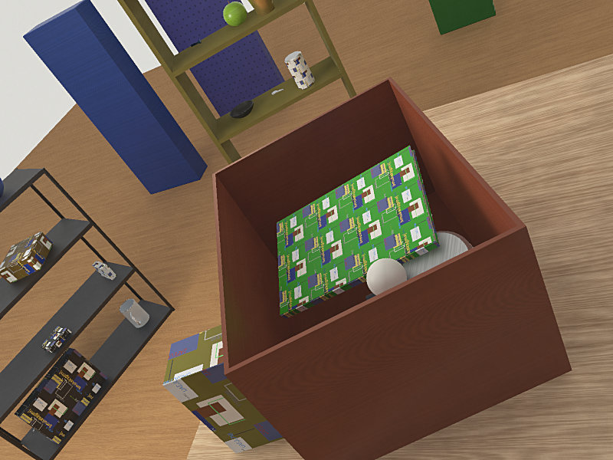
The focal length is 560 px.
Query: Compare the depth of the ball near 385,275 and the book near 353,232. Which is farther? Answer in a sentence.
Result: The book is further away.
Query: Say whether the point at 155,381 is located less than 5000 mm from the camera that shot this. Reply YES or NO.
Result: YES
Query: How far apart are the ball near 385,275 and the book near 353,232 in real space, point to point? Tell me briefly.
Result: 107 mm or so.
